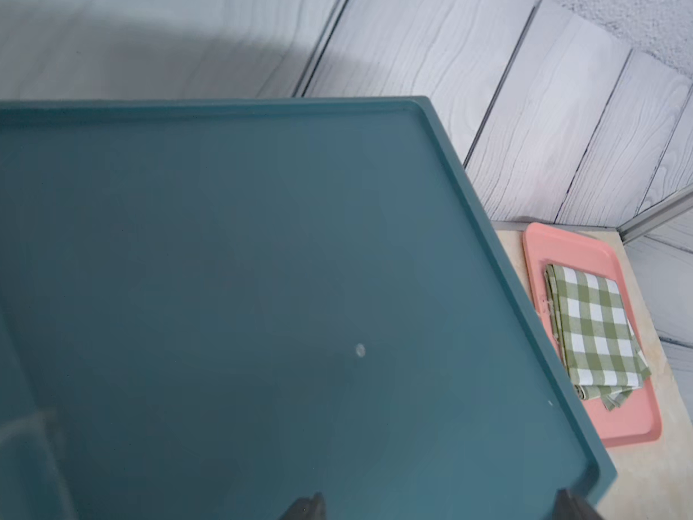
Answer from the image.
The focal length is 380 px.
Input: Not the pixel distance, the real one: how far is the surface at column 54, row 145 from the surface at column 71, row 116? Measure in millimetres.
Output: 11
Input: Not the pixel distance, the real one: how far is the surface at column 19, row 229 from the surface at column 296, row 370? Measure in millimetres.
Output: 89
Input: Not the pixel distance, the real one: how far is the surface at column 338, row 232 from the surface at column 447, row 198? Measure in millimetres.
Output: 67
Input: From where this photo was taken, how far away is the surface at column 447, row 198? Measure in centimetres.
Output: 19.9
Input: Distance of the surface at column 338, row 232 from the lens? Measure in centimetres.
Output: 17.1
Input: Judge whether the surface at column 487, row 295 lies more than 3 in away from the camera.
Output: Yep.
